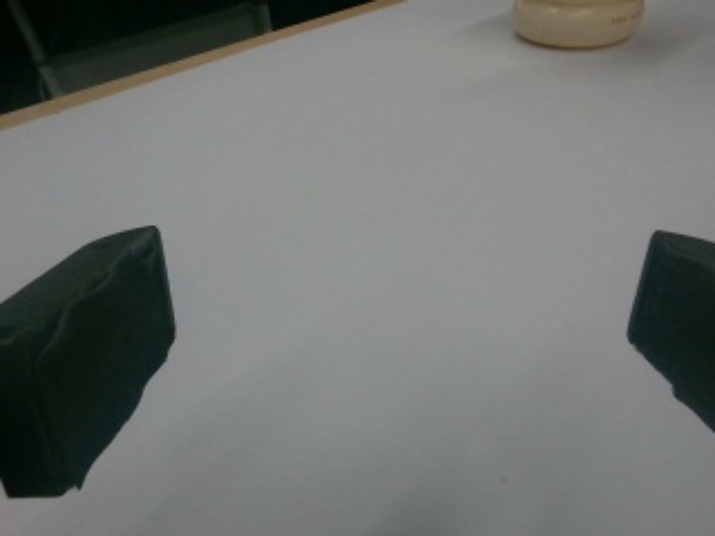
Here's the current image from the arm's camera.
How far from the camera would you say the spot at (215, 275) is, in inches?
8.4 inches

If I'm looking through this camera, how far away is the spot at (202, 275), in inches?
8.4 inches

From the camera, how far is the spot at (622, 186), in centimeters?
24.1 centimeters

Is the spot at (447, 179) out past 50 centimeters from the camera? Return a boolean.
false

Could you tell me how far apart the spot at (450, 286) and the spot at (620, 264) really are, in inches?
2.8 inches

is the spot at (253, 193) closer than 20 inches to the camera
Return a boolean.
true

